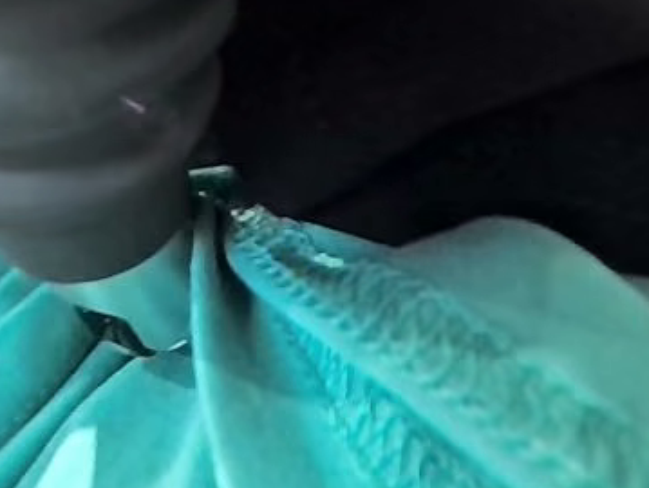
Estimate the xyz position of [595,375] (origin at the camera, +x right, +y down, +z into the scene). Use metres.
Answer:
(0.033, 0.016, 0.071)

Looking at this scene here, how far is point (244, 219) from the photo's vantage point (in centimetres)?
8.7

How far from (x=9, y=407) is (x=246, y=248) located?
4.3 cm

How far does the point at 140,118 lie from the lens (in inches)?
2.84

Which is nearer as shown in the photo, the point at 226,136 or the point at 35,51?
the point at 35,51

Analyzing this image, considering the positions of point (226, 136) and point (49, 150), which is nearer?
point (49, 150)

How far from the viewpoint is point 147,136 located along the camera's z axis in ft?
0.244

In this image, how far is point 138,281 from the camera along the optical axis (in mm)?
84

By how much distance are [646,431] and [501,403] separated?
0.017 m

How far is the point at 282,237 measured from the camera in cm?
8.6

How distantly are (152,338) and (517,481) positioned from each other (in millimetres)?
56

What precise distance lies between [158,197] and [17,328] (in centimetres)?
3.3

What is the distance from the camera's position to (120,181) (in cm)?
7.6

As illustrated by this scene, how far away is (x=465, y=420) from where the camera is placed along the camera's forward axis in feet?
0.203

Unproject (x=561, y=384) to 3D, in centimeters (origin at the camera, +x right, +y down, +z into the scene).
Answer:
(2.8, 1.6, 6.7)

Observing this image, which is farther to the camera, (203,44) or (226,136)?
(226,136)

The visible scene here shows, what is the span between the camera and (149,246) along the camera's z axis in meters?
0.083

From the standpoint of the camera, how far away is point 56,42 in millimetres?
60

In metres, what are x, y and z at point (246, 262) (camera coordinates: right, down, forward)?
(-0.011, 0.003, 0.082)
